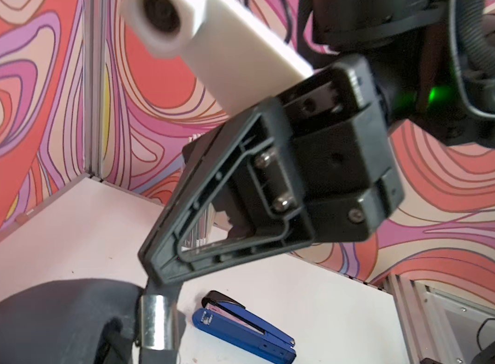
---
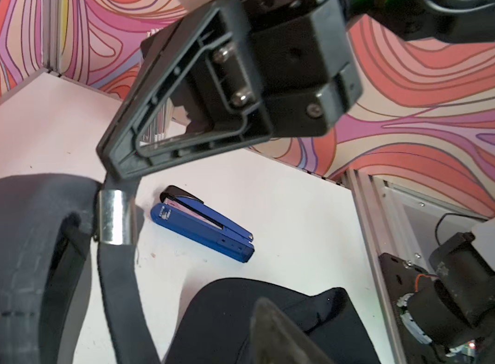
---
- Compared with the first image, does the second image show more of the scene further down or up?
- Down
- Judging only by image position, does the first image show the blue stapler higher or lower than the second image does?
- Lower
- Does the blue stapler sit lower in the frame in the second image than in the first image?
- No
